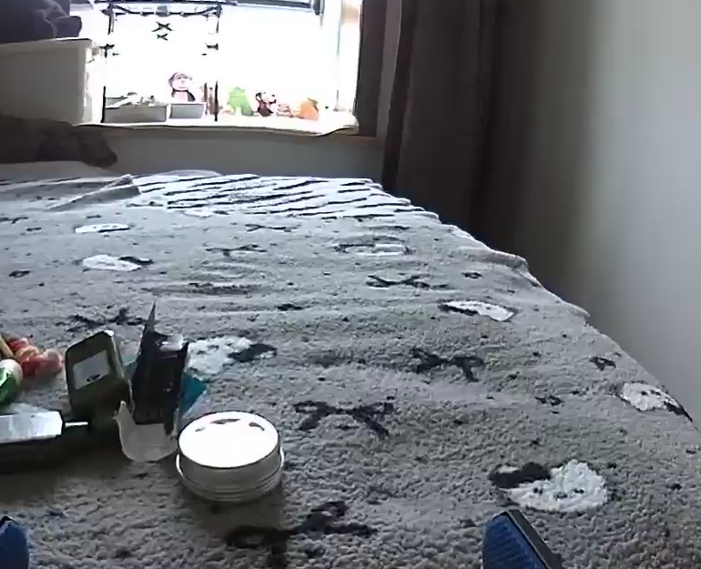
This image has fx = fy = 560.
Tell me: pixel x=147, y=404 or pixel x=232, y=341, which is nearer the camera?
Pretty sure it's pixel x=147, y=404.
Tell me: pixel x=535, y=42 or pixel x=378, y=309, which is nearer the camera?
Pretty sure it's pixel x=378, y=309.
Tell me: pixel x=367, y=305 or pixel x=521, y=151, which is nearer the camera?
Pretty sure it's pixel x=367, y=305.
